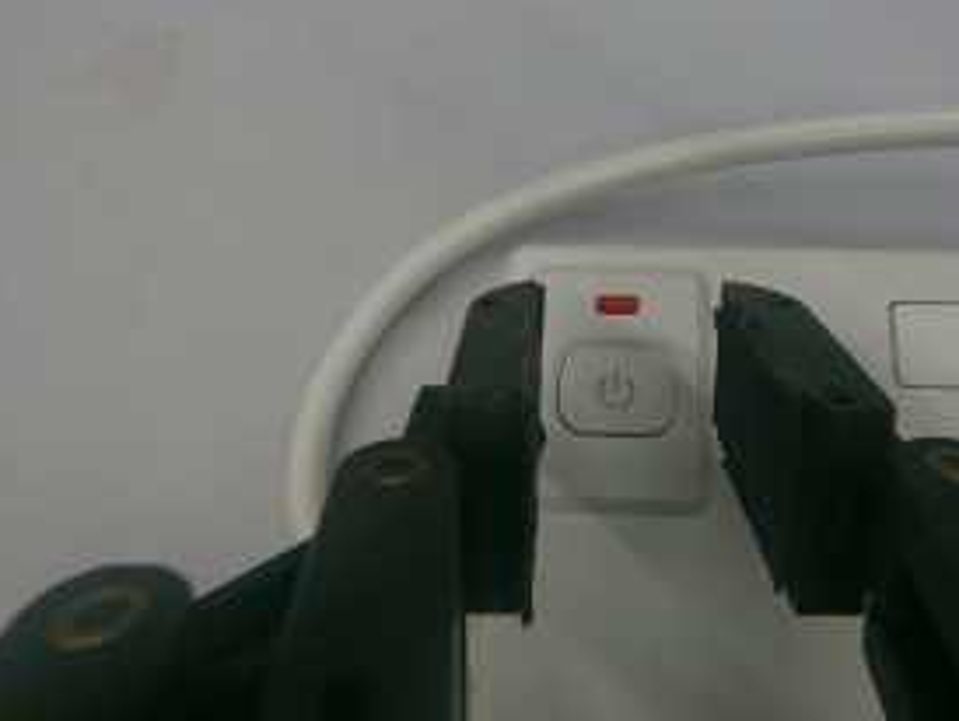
**How wide should I open the fingers to get around the square power button at x=617, y=383? A rough figure will do.**
18 mm.

**What's the depth to the small red light? A rough figure will do.**
122 mm.

